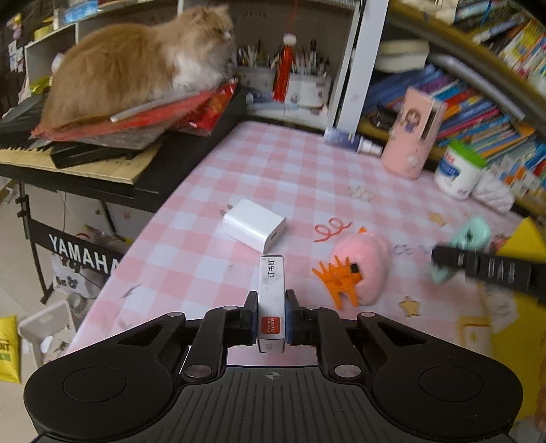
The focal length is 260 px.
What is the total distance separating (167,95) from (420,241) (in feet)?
1.545

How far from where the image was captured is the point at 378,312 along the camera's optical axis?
0.229 metres

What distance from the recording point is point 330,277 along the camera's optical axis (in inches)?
8.53

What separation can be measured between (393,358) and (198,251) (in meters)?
0.222

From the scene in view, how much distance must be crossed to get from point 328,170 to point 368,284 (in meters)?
0.246

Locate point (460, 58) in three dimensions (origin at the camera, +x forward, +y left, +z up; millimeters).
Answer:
(380, -453, 432)

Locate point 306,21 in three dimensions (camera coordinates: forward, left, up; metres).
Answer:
(0.542, -0.092, 0.621)

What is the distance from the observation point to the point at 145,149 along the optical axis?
0.351 m

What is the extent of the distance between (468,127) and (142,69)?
2.411 ft

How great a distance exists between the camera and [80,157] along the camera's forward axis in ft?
0.979

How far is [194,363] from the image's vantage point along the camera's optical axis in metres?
0.062

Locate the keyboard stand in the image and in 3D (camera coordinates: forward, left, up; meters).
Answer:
(80, 252), at (0.684, 0.659, -0.059)

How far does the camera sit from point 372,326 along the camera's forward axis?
83 mm

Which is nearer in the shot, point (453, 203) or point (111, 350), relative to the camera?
point (111, 350)

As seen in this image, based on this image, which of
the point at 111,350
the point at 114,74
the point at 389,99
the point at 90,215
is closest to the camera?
the point at 111,350

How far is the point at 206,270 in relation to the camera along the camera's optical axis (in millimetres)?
238

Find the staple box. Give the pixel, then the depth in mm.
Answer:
(271, 300), 125 mm

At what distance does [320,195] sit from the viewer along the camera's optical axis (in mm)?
351

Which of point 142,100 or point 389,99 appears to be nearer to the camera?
point 142,100
